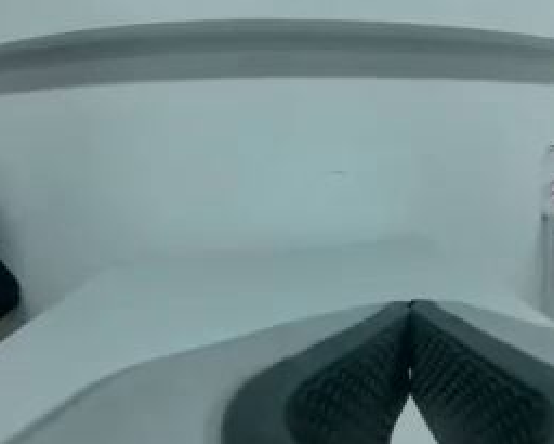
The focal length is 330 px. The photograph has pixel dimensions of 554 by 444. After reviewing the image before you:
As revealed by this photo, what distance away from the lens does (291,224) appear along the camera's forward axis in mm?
1192

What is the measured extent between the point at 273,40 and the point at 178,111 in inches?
16.42

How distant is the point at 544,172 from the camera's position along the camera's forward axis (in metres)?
1.01

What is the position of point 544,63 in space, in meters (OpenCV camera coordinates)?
(1.047, -0.627, 0.905)

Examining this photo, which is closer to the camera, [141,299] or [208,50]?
[141,299]

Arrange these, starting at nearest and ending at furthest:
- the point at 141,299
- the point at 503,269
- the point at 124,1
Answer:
the point at 141,299, the point at 124,1, the point at 503,269

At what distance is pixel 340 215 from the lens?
1161mm

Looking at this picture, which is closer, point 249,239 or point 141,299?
point 141,299

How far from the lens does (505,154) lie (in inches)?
40.17

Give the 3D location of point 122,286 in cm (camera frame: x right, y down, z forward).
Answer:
(-40.5, 17.3, 90.9)

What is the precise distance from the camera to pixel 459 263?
0.78 meters

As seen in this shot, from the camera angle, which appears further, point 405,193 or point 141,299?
point 405,193

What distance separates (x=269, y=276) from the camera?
904mm

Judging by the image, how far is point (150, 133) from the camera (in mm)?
1203

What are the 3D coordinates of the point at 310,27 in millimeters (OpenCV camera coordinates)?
(71, -626, 960)

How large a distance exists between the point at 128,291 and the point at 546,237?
1.47m

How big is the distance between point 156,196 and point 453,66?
1.19 meters

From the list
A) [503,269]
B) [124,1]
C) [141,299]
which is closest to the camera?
[141,299]

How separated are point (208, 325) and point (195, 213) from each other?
612 mm

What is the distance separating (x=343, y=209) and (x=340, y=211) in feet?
0.04

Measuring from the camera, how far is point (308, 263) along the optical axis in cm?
96.5

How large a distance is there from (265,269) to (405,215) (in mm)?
540

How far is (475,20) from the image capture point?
2.670 ft
